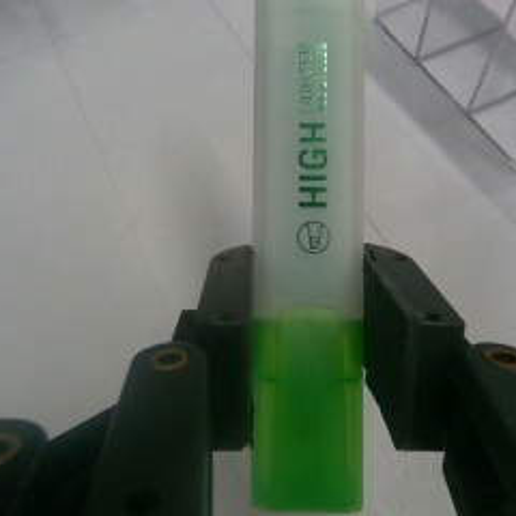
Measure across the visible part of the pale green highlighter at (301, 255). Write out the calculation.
Real size ~ 1.9 cm
Edge pixels: (256, 255), (360, 255)
Size in pixels = 360 - 256 = 104 px
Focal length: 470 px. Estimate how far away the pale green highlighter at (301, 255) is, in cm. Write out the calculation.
Depth = focal length * real size / size in pixels = 470 * 1.9 / 104 = 8.6 cm
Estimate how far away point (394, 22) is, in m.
0.251
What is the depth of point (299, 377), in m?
0.081
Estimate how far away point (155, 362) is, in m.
0.069
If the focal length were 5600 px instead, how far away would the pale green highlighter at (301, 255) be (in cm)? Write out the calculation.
Depth = focal length * real size / size in pixels = 5600 * 1.9 / 104 = 102.3 cm
